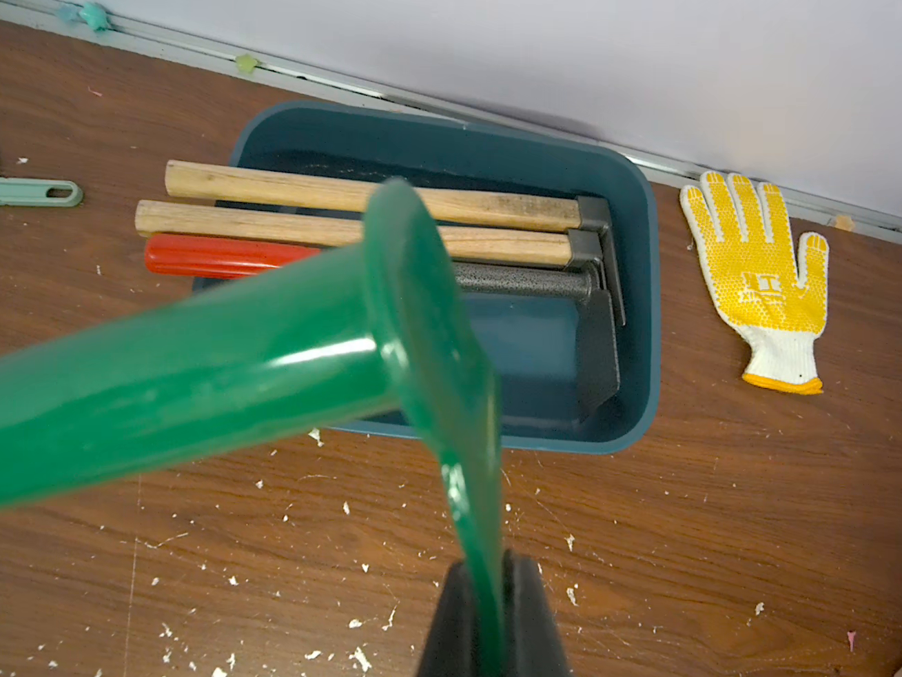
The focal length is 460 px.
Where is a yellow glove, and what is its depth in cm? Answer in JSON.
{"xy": [768, 291], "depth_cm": 45.0}
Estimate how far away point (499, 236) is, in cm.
39.7
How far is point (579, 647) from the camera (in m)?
0.36
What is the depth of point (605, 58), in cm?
40.2
